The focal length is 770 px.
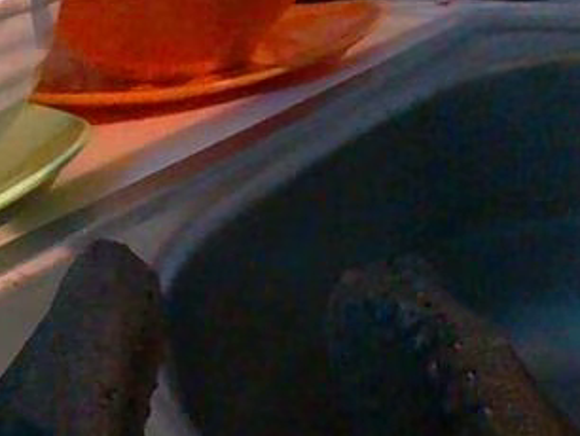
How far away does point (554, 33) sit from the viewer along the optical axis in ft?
1.343

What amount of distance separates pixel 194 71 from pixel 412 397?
0.320 m

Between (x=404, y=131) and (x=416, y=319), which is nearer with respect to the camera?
(x=416, y=319)

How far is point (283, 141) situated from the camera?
0.960 ft

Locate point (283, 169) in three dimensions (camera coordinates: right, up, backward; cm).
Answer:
(-0.3, 1.8, -28.0)

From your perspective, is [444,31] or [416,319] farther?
[444,31]

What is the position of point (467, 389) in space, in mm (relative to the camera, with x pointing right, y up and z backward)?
(16, -16, -72)

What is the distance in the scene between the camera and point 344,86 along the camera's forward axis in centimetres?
35.7

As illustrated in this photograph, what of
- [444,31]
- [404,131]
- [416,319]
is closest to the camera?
[416,319]

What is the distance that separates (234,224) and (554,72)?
0.211 m

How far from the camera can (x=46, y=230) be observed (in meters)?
0.227

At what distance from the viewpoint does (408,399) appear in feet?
0.261

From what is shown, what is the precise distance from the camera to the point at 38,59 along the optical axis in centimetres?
22.9

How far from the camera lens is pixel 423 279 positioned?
0.094 m

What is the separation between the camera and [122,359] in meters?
0.078

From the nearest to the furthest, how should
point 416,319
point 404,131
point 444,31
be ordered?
point 416,319 → point 404,131 → point 444,31

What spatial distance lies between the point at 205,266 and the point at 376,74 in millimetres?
177

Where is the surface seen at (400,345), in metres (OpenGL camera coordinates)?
(0.012, -0.014, -0.084)

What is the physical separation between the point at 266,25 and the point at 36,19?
176mm

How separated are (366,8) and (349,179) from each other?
0.145 metres

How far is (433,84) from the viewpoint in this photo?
1.193ft

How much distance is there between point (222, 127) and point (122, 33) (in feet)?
0.266
